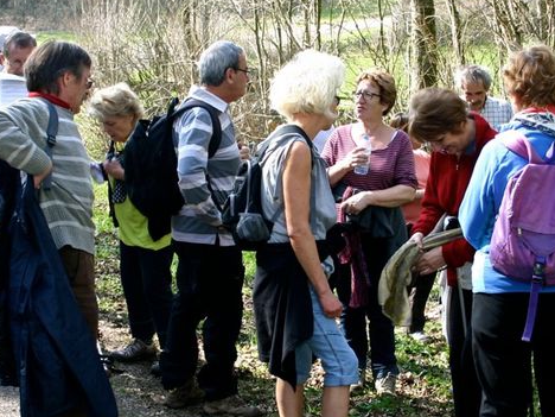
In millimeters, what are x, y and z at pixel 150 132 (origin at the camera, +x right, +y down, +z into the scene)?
(-709, -422, 5752)

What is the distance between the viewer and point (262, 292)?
4.82 m

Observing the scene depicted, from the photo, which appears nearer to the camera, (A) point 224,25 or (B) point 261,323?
(B) point 261,323

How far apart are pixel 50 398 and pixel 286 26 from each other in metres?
7.51

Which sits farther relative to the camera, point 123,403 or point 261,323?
point 123,403

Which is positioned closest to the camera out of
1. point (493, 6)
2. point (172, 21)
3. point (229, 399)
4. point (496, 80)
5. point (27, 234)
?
point (27, 234)

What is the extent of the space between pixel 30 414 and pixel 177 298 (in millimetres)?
1627

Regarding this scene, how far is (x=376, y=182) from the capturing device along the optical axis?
19.8ft

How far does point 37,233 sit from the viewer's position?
419 centimetres

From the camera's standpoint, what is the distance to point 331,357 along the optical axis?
15.5 feet

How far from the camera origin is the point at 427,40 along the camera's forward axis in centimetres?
1026

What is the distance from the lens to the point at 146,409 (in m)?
5.75

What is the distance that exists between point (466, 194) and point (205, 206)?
1.63 metres

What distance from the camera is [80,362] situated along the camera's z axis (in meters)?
4.15

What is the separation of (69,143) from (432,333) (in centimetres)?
380

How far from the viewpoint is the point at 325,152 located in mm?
6256

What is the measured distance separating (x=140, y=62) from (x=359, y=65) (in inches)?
195

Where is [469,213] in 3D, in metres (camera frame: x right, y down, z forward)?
(0.77, 0.02, 4.13)

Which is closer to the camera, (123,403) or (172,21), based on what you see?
(123,403)

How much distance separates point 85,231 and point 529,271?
1.86 m

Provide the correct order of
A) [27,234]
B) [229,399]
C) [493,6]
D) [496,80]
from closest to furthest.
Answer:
1. [27,234]
2. [229,399]
3. [493,6]
4. [496,80]

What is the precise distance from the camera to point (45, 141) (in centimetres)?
427

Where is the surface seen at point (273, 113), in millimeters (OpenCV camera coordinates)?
(-46, -1074, 11698)
